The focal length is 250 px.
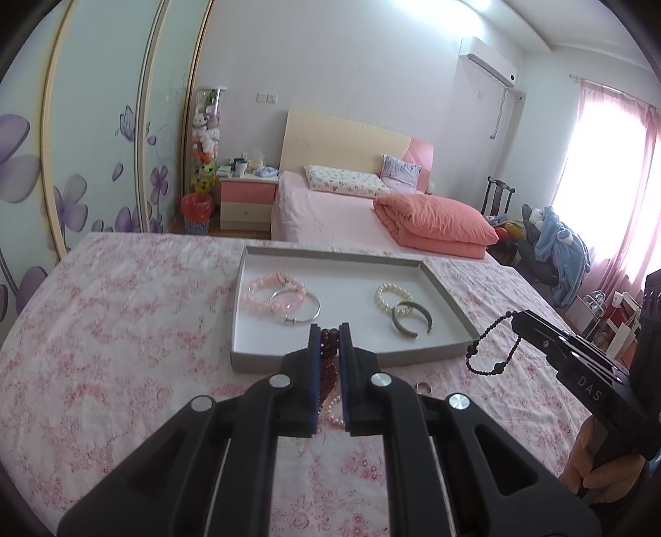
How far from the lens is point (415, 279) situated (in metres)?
0.47

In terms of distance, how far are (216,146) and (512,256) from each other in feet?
9.70

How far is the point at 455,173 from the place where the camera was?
8.297ft

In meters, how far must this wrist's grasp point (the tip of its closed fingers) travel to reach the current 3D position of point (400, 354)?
0.17

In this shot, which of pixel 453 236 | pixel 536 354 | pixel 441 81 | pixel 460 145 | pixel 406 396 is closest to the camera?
pixel 406 396

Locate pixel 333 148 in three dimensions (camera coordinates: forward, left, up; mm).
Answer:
(2059, -33, 1066)

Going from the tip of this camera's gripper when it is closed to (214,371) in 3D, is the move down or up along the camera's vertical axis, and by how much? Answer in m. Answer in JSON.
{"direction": "down", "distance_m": 0.072}

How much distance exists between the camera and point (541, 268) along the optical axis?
151.7 cm

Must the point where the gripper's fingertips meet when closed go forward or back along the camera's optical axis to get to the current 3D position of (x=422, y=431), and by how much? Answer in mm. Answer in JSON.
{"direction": "back", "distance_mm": 80}

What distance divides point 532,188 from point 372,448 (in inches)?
124.02

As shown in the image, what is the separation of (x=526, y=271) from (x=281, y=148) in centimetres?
240.5

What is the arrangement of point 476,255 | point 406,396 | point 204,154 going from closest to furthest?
1. point 406,396
2. point 476,255
3. point 204,154

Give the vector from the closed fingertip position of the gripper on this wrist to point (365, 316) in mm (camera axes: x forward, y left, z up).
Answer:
(225, -51, -31)

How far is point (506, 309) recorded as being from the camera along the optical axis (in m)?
0.45

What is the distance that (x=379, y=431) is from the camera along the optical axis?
6.2cm

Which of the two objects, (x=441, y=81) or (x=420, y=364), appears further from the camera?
(x=441, y=81)

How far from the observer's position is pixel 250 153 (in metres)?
1.98

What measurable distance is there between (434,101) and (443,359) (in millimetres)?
2665

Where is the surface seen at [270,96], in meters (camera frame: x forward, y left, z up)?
(1.743, 0.495, 1.460)

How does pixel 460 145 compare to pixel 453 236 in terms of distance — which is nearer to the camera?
pixel 453 236

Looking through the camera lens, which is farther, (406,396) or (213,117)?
(213,117)

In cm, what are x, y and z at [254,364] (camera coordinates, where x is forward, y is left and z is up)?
(23.1, 7.4, -9.3)

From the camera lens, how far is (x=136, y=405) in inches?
6.54

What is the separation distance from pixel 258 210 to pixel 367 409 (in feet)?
6.68

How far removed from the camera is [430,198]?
1.46m

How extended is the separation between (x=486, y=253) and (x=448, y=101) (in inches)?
68.42

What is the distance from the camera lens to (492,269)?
617 mm
